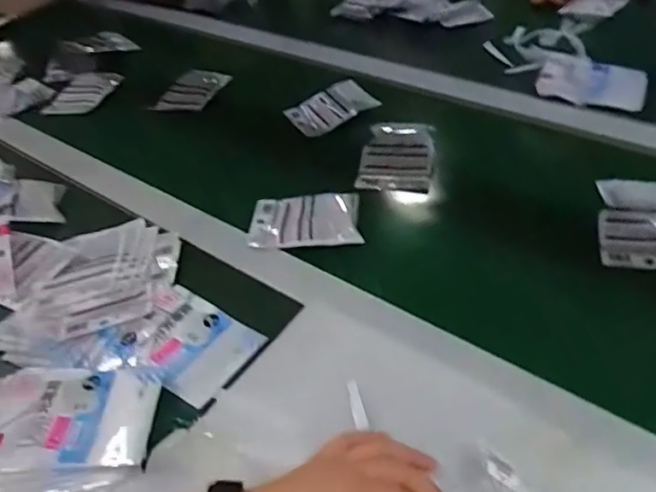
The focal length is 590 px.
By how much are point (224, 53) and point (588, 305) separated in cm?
82.4

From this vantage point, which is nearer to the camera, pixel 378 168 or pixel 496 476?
pixel 496 476

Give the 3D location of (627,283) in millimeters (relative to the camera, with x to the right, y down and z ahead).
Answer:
(321, 40, 630)

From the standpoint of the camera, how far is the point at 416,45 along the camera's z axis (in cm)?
119.7

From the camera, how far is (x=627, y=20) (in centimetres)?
100.9

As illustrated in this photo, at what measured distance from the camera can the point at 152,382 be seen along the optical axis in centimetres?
54.4

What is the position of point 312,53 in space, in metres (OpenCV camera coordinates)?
(-0.029, -0.351, 1.072)

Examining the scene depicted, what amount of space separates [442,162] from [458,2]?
44.1 centimetres

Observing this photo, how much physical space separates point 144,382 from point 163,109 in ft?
1.834

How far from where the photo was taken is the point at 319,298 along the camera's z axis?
622mm

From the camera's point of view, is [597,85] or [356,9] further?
[356,9]

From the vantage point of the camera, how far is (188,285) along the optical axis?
2.119 feet

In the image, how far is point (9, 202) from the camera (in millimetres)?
750

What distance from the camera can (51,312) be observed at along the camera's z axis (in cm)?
62.7

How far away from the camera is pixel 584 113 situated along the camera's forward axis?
83.3 centimetres

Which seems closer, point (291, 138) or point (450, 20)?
point (291, 138)

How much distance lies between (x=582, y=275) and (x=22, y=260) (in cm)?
63.2

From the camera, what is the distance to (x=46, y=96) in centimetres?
105.2

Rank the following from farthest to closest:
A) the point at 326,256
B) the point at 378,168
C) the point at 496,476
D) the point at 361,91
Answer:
the point at 361,91 > the point at 378,168 > the point at 326,256 > the point at 496,476

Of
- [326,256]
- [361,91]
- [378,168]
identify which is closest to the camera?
[326,256]

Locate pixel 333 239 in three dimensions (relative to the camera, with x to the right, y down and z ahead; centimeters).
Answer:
(0.6, -0.7, 68.2)

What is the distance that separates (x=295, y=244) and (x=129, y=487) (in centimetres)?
30.7

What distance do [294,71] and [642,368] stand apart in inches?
31.01
